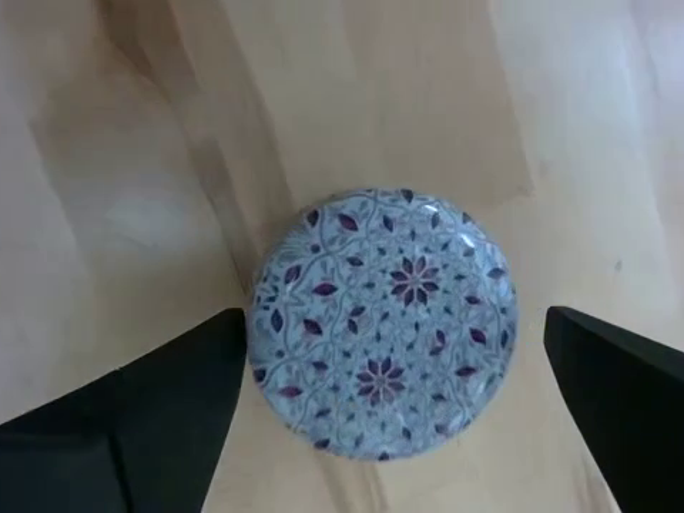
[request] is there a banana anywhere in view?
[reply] no, there's no banana in view.
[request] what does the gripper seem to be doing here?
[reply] it looks like it's lining up its open fingers to grab the round floral-patterned object.
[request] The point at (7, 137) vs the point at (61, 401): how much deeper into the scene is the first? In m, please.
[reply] 0.058
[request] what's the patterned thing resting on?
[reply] the patterned round thing is on a light wooden surface.
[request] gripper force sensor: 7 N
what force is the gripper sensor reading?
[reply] the gripper force sensor reads 7 N.
